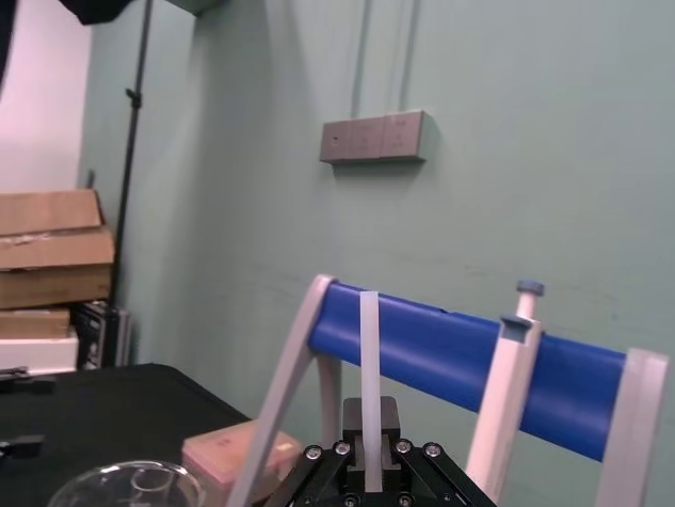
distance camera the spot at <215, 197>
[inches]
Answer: 52.7 inches
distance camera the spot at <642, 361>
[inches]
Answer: 9.8 inches
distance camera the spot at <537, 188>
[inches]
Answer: 26.0 inches
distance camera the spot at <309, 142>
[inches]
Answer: 41.0 inches
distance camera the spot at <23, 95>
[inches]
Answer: 88.2 inches
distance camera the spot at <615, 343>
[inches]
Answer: 22.4 inches
